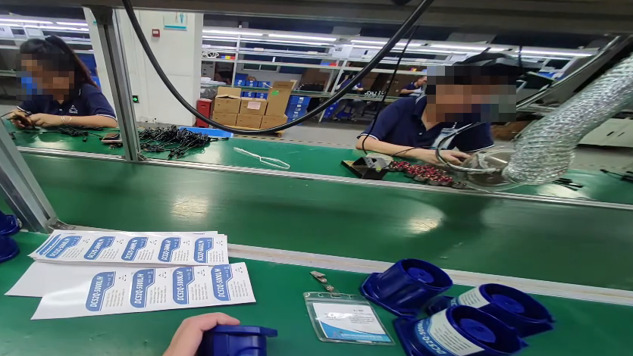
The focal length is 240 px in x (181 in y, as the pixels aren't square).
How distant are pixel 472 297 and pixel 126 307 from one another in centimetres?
45.6

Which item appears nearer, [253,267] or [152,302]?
[152,302]

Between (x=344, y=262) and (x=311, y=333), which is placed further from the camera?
(x=344, y=262)

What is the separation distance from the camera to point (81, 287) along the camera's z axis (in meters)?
0.209

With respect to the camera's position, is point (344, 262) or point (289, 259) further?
point (344, 262)

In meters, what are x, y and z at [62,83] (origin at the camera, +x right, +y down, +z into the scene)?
(-1.024, -0.574, 0.774)

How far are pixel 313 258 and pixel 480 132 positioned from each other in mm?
1314

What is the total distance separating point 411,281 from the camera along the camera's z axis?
36.8cm

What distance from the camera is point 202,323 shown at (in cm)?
17.9

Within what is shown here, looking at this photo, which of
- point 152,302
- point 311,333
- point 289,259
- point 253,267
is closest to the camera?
point 152,302

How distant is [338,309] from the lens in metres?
0.353

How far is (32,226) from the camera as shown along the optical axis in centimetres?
25.8

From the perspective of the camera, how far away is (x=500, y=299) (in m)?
0.388

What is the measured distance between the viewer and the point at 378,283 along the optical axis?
1.347 feet

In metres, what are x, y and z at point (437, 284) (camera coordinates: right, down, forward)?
(0.151, 0.190, 0.383)

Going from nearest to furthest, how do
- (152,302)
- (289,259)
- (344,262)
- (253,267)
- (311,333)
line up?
(152,302)
(311,333)
(253,267)
(289,259)
(344,262)

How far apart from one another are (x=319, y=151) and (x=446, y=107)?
51.3 centimetres

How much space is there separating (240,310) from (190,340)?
0.417ft

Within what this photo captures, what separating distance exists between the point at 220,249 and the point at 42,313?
272 mm

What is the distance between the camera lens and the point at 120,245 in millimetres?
294

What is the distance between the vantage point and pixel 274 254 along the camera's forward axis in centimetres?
42.1

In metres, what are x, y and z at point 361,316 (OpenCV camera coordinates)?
(0.065, 0.259, 0.356)

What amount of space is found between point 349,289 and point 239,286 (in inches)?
6.89
